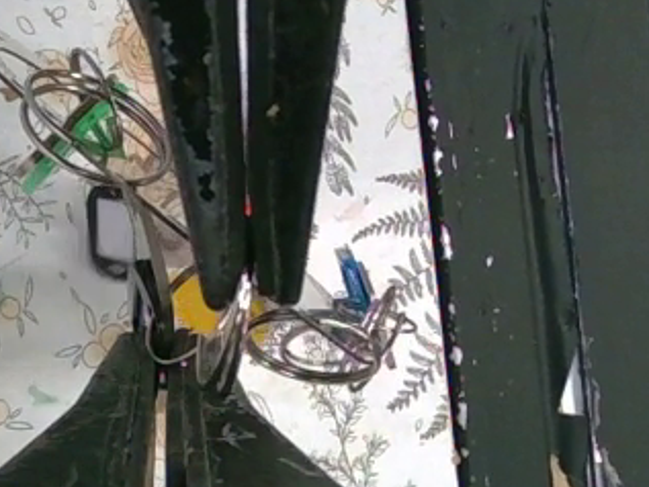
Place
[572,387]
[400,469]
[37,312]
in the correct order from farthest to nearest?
[572,387]
[400,469]
[37,312]

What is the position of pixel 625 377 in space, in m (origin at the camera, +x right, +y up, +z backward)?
(0.132, -0.060, -0.418)

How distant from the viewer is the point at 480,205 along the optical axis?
39.6 cm

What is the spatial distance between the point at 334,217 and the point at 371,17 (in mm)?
87

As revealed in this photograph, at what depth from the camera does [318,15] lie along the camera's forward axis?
8.4cm

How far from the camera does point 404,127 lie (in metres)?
0.385

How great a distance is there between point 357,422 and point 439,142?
124 mm

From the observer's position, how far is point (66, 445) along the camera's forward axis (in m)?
0.090

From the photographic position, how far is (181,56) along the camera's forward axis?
84 millimetres

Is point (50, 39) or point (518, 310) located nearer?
point (50, 39)

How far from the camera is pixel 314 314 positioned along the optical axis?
1.165ft

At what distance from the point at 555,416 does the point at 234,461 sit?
1.113ft

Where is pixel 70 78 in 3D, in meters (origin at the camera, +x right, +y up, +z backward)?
(-0.098, 0.064, -0.330)

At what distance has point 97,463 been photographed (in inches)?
3.34

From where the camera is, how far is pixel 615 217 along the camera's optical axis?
420mm

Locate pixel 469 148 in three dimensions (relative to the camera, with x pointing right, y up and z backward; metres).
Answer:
(0.061, 0.041, -0.395)

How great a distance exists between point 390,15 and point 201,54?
0.313 meters

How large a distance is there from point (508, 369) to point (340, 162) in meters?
0.117

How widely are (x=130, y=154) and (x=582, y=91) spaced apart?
8.25 inches

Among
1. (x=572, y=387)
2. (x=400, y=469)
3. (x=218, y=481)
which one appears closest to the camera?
(x=218, y=481)

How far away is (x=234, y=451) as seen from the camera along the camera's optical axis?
0.297ft

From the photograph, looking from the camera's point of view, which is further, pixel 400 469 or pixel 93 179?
pixel 400 469

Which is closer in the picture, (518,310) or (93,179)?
(93,179)
